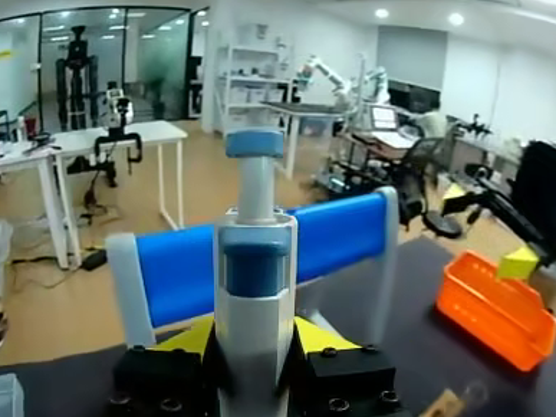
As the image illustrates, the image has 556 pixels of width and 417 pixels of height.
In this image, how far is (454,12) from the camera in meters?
3.10

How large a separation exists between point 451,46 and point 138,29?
5686 mm

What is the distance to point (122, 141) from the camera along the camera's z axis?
1.42 meters

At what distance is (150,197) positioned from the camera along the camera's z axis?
2.54 meters

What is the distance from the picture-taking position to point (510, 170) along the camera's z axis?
2.88 m

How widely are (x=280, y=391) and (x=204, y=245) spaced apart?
0.471ft

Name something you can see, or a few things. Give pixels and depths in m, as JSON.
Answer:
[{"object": "orange tray", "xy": [492, 309], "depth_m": 0.435}, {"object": "pipette stand", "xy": [344, 239], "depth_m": 0.297}]

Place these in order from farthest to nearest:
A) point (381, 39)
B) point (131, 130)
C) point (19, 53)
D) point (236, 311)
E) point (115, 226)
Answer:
point (381, 39) → point (19, 53) → point (115, 226) → point (131, 130) → point (236, 311)

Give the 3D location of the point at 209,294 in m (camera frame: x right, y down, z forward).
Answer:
(-0.053, 0.066, 0.225)

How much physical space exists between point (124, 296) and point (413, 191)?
1.84m

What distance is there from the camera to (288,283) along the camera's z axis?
0.09 m

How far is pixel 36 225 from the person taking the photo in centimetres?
175.1

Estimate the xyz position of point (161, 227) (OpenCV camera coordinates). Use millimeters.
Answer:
(-854, 145, 2133)

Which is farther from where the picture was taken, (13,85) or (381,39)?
(381,39)

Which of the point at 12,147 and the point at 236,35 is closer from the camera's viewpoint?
the point at 12,147

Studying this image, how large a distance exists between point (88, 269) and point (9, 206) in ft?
4.67

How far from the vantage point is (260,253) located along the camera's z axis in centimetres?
8.5

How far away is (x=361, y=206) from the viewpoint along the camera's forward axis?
307mm
